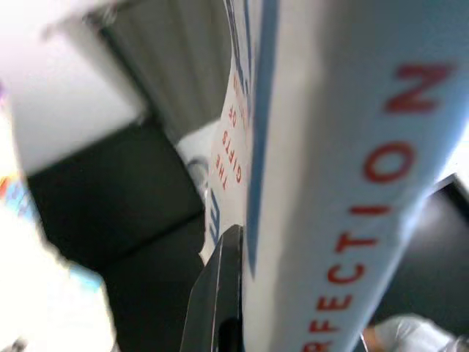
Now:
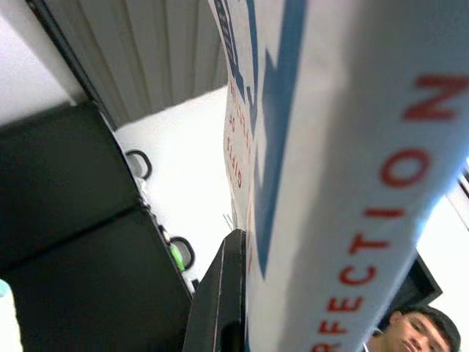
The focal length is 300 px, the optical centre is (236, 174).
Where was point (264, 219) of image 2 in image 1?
on the gripper
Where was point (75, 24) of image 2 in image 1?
[137, 51]
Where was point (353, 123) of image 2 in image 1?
moved
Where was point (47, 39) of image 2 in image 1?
[116, 68]
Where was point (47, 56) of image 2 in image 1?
[116, 83]
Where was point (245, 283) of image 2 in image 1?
on the gripper
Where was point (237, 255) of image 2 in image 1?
on the gripper
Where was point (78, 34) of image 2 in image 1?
[140, 59]
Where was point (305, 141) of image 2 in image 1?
moved
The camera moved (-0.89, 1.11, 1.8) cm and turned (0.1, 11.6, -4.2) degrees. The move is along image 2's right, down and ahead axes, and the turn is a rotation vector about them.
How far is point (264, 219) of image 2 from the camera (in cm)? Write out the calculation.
In image 1: it moves with the camera, so can't triangulate
Estimated depth ~ 5.4 cm
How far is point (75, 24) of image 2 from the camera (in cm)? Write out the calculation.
In image 1: (137, 51)
Lens distortion: small
With the camera's turn undone = (137, 51) rotated by (-0.1, -11.6, 4.2) degrees = (75, 31)
Parallax in y = 31 - 24 = 7 px, too small to triangulate
Estimated depth ~ 79.9 cm
